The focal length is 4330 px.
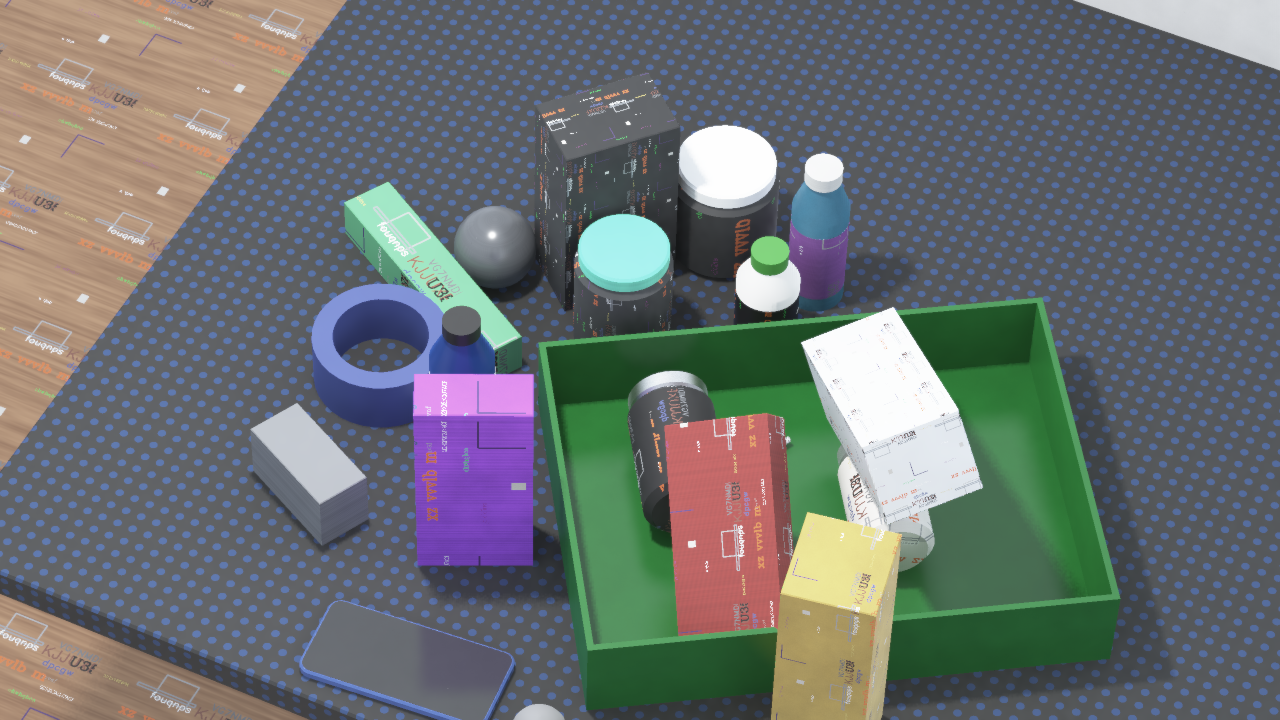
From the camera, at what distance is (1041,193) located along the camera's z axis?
358.9 cm

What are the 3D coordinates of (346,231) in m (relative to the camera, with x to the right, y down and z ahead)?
(-0.240, -0.105, 3.540)

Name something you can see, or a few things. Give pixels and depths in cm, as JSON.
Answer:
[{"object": "jar", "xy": [622, 278], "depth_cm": 337.4}, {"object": "box", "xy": [602, 169], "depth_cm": 338.3}]

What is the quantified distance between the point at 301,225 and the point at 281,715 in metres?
0.68

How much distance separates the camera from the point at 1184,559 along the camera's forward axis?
131.66 inches

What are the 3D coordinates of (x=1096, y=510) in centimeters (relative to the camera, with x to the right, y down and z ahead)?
(34.5, 11.4, 327.8)

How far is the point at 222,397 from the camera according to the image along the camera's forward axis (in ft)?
11.25

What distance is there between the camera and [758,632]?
3.20 m

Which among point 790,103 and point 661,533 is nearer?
point 661,533

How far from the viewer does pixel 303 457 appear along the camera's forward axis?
10.904ft

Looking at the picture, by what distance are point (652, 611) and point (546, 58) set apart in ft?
1.95

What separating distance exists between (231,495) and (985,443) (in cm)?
59.3

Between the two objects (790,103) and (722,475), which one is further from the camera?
(790,103)

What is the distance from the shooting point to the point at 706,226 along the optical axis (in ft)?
11.38

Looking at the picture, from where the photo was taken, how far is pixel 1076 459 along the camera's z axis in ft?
10.87

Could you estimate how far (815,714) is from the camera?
3.13m

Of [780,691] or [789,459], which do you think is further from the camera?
[789,459]

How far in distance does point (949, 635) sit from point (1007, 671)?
0.227 ft
